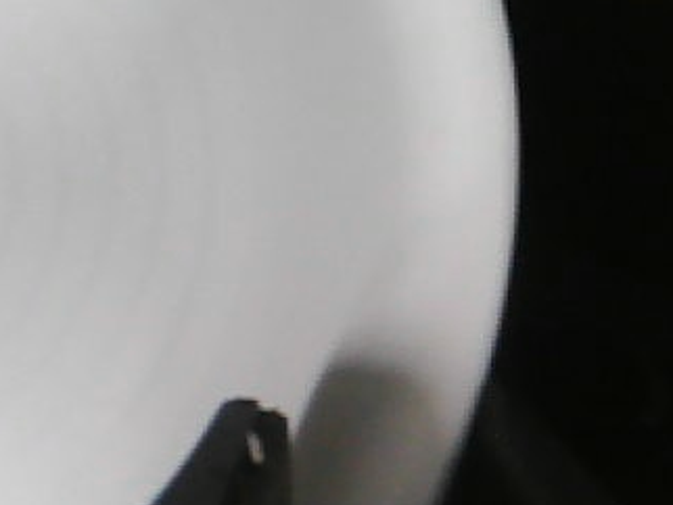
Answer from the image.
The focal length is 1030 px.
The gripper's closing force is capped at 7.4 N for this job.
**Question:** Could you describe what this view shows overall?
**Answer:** A large, smooth white surface with a curved edge fills most of the view, set against a very dark background. At the bottom, a dark tip that is probably part of the gripper pokes in, with a soft grey shadow beside it. The picture is blurry and close up.

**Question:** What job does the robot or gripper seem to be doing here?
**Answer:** Possibly reaching for a white dish

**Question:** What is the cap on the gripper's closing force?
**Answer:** The closing force is capped at 7.4 N.

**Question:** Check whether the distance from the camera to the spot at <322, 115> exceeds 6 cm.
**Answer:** yes

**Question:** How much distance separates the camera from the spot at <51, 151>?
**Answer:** approx. 15.3 cm

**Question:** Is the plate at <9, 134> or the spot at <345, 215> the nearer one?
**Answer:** the spot at <345, 215>

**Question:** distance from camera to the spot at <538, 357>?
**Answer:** approx. 13.3 cm

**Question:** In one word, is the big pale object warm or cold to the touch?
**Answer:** Unknown

